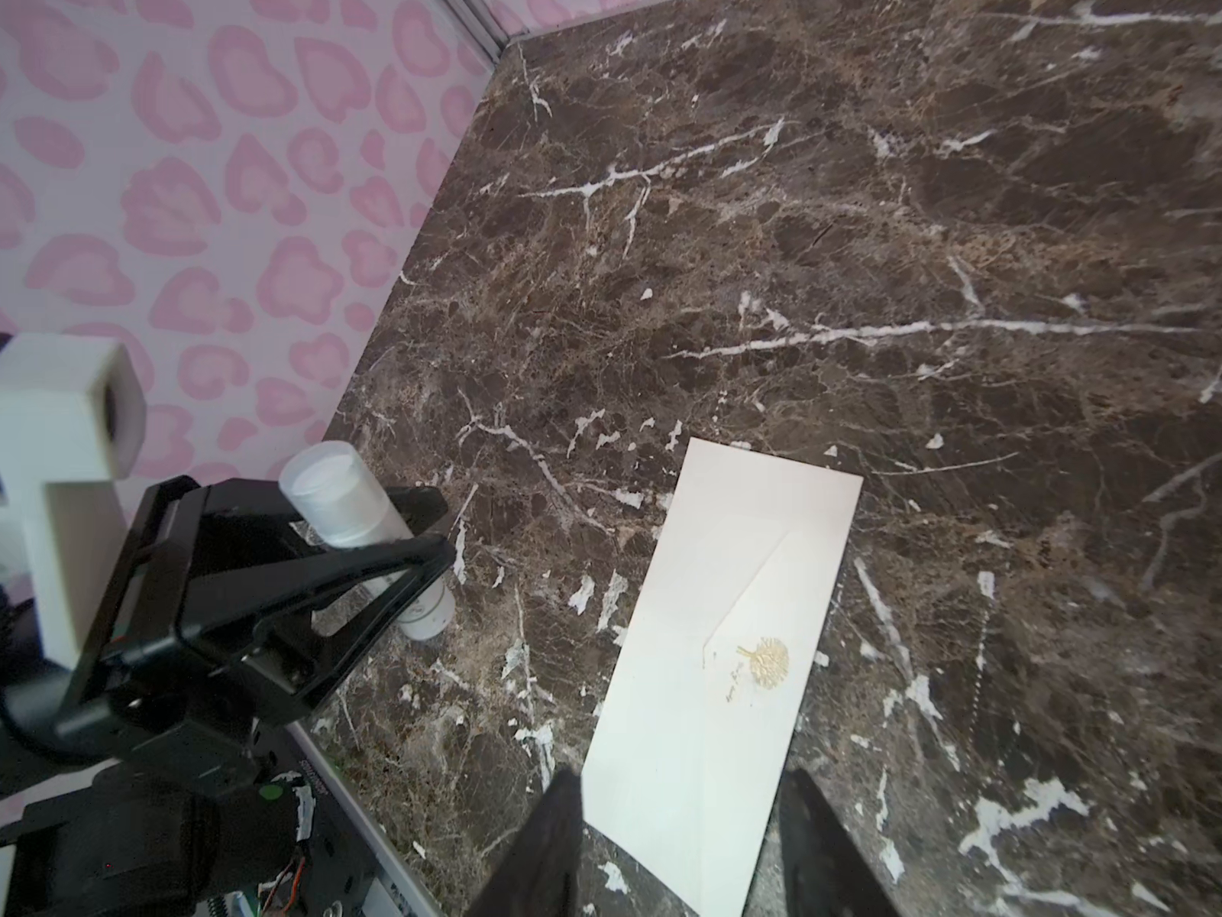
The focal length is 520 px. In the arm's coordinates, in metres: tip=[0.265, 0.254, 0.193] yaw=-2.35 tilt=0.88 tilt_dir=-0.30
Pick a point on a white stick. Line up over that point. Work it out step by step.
White stick: at (328, 484)
Spot straight below the gripper: (858, 670)
Offset right in the picture ≈ -0.142 m
Offset up in the picture ≈ 0.068 m
Picture right, in the arm's axes = (cos(yaw), sin(yaw)) = (cos(-2.35), sin(-2.35)) = (-0.703, -0.711)
Picture up, in the arm's axes = (-sin(yaw), cos(yaw)) = (0.711, -0.703)
Move = offset right × picture right + offset up × picture up = -0.142 × (-0.703, -0.711) + 0.068 × (0.711, -0.703) = (0.148, 0.053) m
Goal = tip + move = (0.265, 0.254) + (0.148, 0.053) = (0.413, 0.307) m
Distance to move = √(0.148² + 0.053²) = 0.157 m
Lined up before moving (within 0.02 m)? 0.157 ≥ 0.02, so no
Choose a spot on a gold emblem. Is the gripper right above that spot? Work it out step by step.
Gold emblem: at (769, 659)
Spot straight below the gripper: (858, 670)
Offset right in the picture ≈ -0.044 m
Offset up in the picture ≈ 0.005 m
Picture right, in the arm's axes = (cos(yaw), sin(yaw)) = (cos(-2.35), sin(-2.35)) = (-0.703, -0.711)
Picture up, in the arm's axes = (-sin(yaw), cos(yaw)) = (0.711, -0.703)
Move = offset right × picture right + offset up × picture up = -0.044 × (-0.703, -0.711) + 0.005 × (0.711, -0.703) = (0.034, 0.028) m
Goal = tip + move = (0.265, 0.254) + (0.034, 0.028) = (0.299, 0.282) m
Distance to move = √(0.034² + 0.028²) = 0.044 m
Lined up (within 0.02 m)? 0.044 ≥ 0.02, so no
